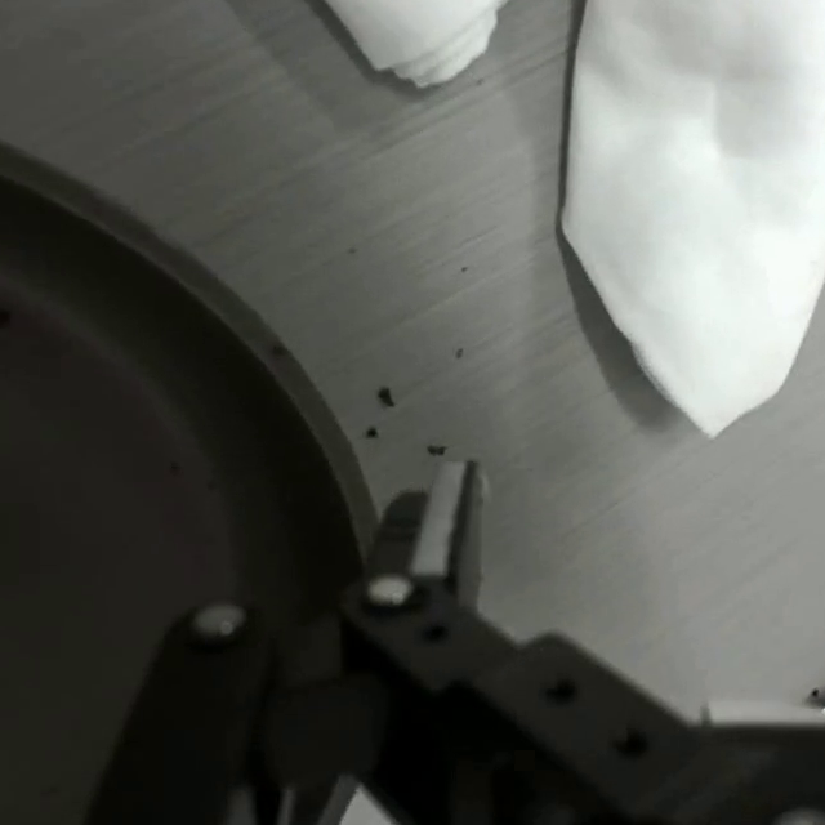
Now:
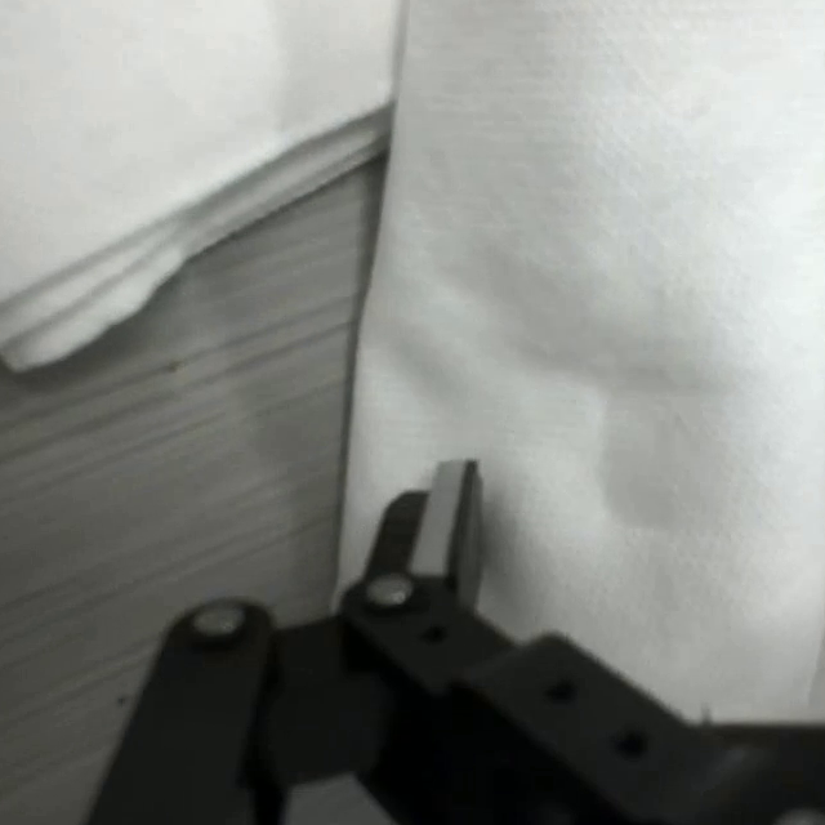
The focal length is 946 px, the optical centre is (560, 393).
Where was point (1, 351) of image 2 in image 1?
[419, 77]
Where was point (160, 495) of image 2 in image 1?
[476, 156]
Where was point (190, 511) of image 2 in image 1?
[490, 165]
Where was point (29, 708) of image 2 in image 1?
[420, 272]
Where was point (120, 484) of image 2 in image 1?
[457, 150]
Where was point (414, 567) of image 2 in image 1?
on the gripper
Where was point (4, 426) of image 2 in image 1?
[404, 119]
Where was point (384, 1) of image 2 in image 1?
out of view
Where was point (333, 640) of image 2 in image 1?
on the gripper
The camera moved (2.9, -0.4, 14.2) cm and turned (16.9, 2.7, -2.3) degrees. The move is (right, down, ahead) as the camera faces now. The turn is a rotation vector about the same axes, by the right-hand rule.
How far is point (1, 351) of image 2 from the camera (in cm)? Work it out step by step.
Match in image 1: (419, 77)
Lens distortion: small
Corrected for the turn = (419, 77) rotated by (-16.9, -2.7, 2.3) degrees = (388, 360)
Disparity in x = 388 - 1 = 387 px
Pixels from centre = 388 - 560 = -172 px
Depth = (focal length * move right - pixels from centre * move ahead) / disparity = (946 * 2.9 - (-172) * 14.2) / 387 = (2743.4 - (-2442.4)) / 387 = 5185.8 / 387 = 13.4 cm
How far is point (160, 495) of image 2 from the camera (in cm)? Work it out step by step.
Match in image 1: (476, 156)
Lens distortion: small
Corrected for the turn = (476, 156) rotated by (-16.9, -2.7, 2.3) degrees = (438, 435)
Disparity in x = 438 - 160 = 278 px
Pixels from centre = 438 - 560 = -122 px
Depth = (focal length * move right - pixels from centre * move ahead) / disparity = (946 * 2.9 - (-122) * 14.2) / 278 = (2743.4 - (-1732.4)) / 278 = 4475.8 / 278 = 16.1 cm
